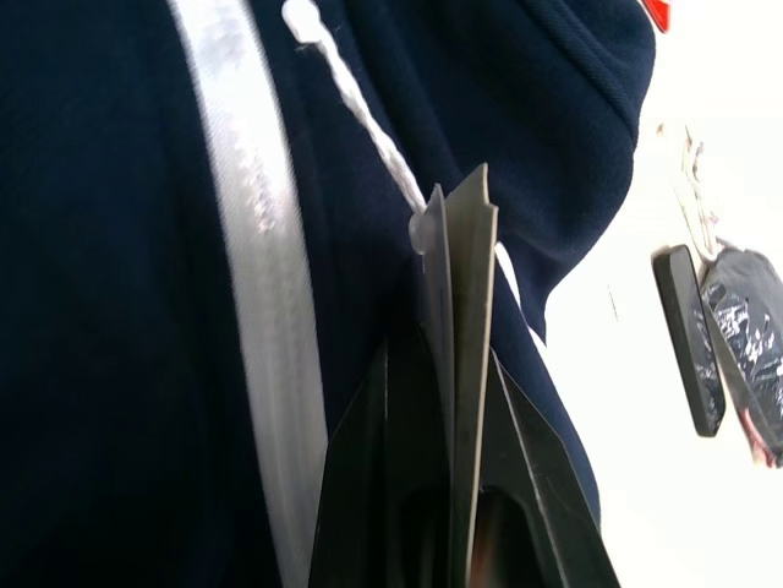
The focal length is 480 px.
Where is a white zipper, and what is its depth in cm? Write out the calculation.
Pixel: (226, 60)
Opposite edges: (234, 293), (308, 279)
Size in pixels = sqrt((308 - 234)**2 + (293 - 279)**2) = 75 px
Real size ~ 1.3 cm
Distance = focal length * real size / size in pixels = 480 * 1.3 / 75 = 8.3 cm
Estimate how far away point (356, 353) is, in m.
0.09
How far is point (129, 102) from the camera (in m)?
0.08
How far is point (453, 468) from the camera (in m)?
0.06
